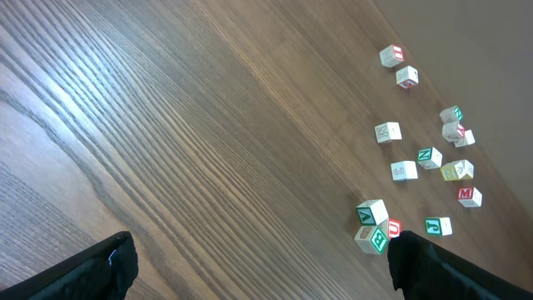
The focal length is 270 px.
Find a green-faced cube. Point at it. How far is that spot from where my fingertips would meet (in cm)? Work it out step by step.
Where the fingertips would meet: pixel (265, 246), depth: about 9.5 cm
Green-faced cube: pixel (371, 211), depth: about 39.3 cm
Forward = object depth - fingertip depth = 39.3 - 9.5 = 29.8 cm
Right of the fingertips: about 15.2 cm
Down from the fingertips: about 5.5 cm
Total distance = sqrt(forward^2 + right^2 + down^2) = sqrt(29.8^2 + 15.2^2 + 5.5^2) = 33.9 cm
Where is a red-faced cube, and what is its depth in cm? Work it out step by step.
Location: (469, 195)
Opposite edges: (457, 197), (481, 197)
Size in pixels = 481 - 457 = 24 px
Physical size: about 4.6 cm
Depth = focal length * physical size / size in pixels = 270 * 4.6 / 24 = 51.8 cm
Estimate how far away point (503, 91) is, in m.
0.557
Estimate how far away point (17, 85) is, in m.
0.250
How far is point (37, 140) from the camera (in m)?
0.248
